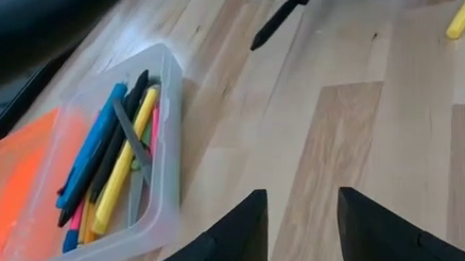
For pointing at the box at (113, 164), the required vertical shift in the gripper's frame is down.
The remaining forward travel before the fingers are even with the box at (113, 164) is 0.18 metres.
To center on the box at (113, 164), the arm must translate left.
